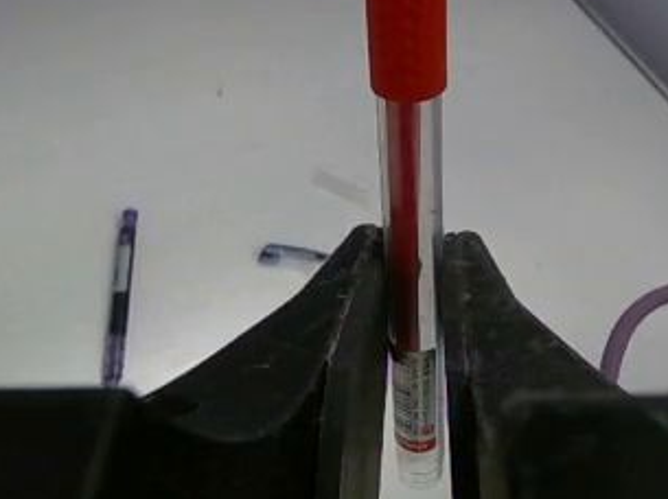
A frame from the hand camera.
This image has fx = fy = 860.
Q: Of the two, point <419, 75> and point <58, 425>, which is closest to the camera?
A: Point <58, 425>.
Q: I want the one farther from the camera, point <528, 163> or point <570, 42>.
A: Point <570, 42>.
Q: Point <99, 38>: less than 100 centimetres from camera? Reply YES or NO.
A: YES.
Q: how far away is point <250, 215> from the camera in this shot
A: Approximately 57.2 centimetres.
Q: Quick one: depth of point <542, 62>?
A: Approximately 79.4 centimetres.
